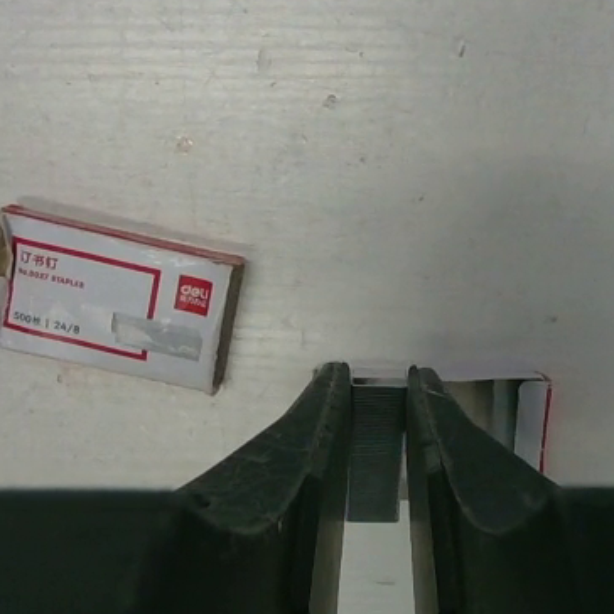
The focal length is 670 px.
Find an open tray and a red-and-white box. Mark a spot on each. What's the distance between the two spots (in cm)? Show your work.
Open tray: pixel (513, 407), depth ≈ 19.8 cm
Red-and-white box: pixel (117, 299), depth ≈ 18.2 cm
Difference in the image plane ≈ 11.7 cm
Depth difference = 19.8 − 18.2 = 1.6 cm
Distance = √(difference in the image plane² + depth difference²) = √(11.7² + 1.6²) = 11.8 cm
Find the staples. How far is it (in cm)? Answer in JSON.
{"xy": [378, 459], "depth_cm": 13.5}
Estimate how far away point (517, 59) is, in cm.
18.1
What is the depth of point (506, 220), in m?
0.190
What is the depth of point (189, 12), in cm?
17.9
